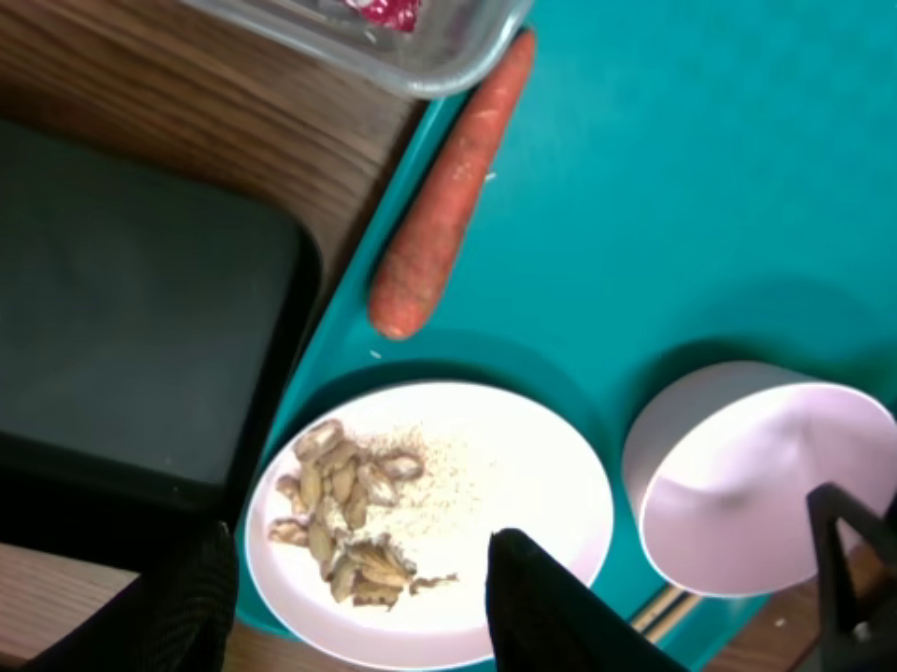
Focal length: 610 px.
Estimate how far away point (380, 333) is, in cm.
25.9
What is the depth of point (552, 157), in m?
0.252
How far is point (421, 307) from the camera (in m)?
0.247
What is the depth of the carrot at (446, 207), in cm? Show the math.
Physical size ≈ 12.8 cm
Edges: (383, 335), (533, 35)
Size in the image = sqrt((533 - 383)^2 + (335 - 35)^2) = 335 px
Depth = focal length * physical size / size in the image = 610 * 12.8 / 335 = 23.3 cm
